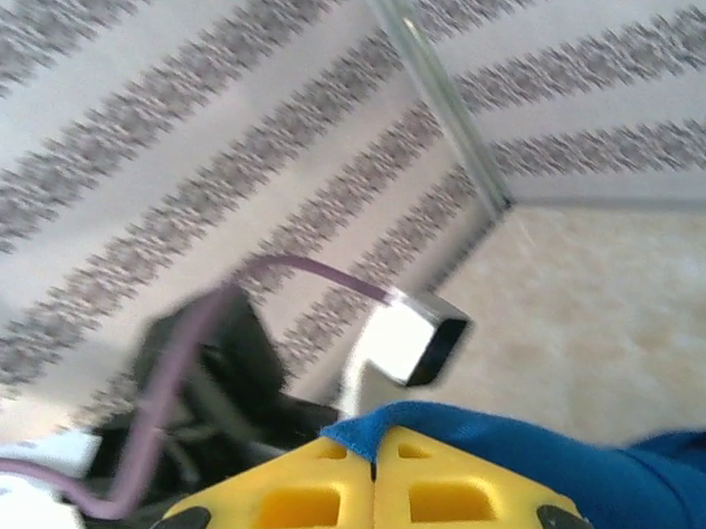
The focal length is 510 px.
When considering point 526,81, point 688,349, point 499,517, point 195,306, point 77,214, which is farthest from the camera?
point 526,81

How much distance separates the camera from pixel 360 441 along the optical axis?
81mm

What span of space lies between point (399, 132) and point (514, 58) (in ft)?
0.700

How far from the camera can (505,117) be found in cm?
81.2

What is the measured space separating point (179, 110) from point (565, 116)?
1.767 ft

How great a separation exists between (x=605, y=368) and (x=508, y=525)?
54.4 cm

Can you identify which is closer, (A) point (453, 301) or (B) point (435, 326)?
(B) point (435, 326)

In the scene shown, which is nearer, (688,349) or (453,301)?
(688,349)

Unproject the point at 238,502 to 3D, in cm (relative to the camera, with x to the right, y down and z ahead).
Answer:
(-1.5, 3.0, 6.5)

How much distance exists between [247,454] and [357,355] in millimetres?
86

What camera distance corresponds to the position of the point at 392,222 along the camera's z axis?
86.4cm

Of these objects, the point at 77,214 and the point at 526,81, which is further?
the point at 526,81

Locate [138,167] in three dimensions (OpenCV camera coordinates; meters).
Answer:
(-0.277, -0.125, 0.663)

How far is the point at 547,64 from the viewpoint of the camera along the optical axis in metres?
0.686

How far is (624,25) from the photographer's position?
0.573 m

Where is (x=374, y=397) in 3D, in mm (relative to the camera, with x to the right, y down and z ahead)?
(10, 63, 244)

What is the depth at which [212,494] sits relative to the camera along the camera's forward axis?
68 mm

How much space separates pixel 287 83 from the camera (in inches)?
29.23

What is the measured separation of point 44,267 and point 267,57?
404mm

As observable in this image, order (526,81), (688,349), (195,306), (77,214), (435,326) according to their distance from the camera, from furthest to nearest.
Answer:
(526,81)
(77,214)
(688,349)
(195,306)
(435,326)

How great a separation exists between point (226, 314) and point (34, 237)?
1.575 ft

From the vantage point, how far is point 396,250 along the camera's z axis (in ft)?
2.876

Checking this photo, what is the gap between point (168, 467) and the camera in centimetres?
28.0
